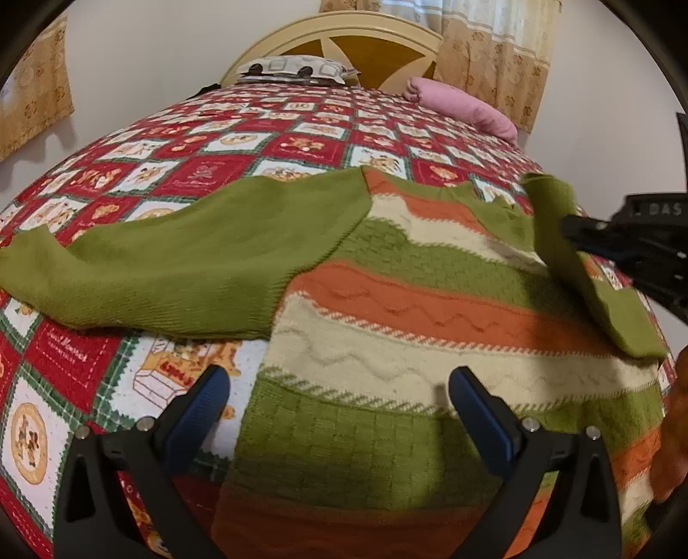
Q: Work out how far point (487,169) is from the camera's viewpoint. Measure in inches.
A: 13.0 in
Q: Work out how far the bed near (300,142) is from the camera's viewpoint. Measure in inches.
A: 9.7 in
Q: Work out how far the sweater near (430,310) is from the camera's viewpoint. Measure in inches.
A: 4.7 in
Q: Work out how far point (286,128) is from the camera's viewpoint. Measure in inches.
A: 11.1 in
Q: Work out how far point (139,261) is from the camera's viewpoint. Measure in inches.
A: 4.5 in
